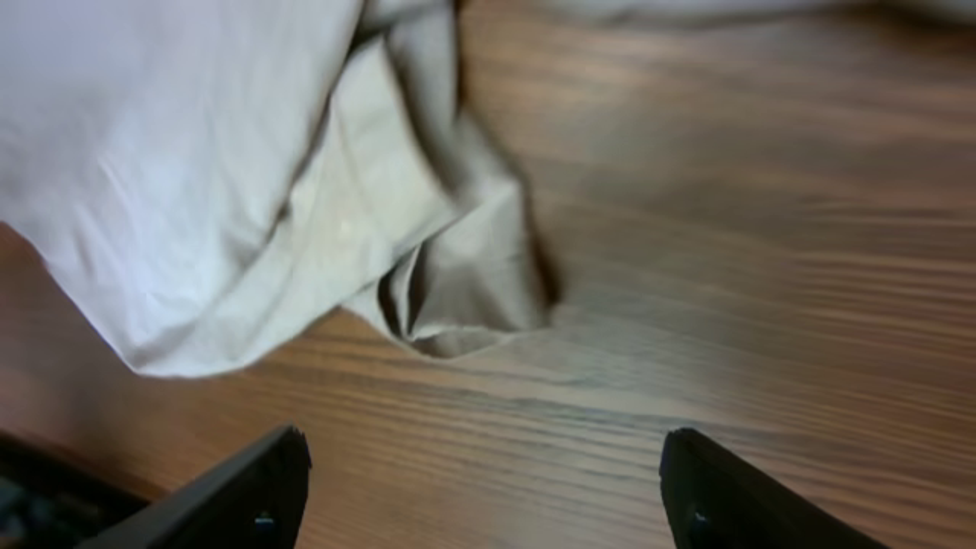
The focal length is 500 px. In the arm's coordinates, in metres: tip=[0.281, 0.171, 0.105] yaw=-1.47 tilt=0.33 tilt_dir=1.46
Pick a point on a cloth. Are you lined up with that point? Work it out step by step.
Cloth: at (255, 177)
Where the gripper would land: (577, 264)
Gap right in the picture: about -0.154 m
Gap up in the picture: about 0.025 m
Picture right, in the arm's axes = (cos(yaw), sin(yaw)) = (cos(-1.47), sin(-1.47)) = (0.101, -0.995)
Picture up, in the arm's axes = (-sin(yaw), cos(yaw)) = (0.995, 0.101)
Move = gap right * picture right + gap up * picture up = -0.154 * (0.101, -0.995) + 0.025 * (0.995, 0.101) = (0.009, 0.156) m
Goal = tip + move = (0.281, 0.171) + (0.009, 0.156) = (0.290, 0.327) m
Length of the move = sqrt(0.009^2 + 0.156^2) = 0.156 m
Lined up (within 0.02 m)? 0.156 >= 0.02, so no
